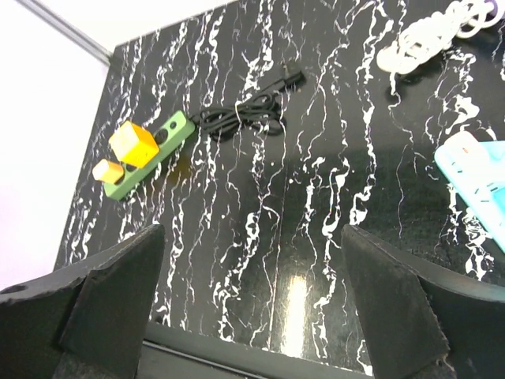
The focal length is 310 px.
Input: the depth at the green power strip in m? Round it. Just the number.
Output: 0.63
Input: Does the cube near (134,146) stretch wider than 0.04 meters? Answer yes or no.
Output: yes
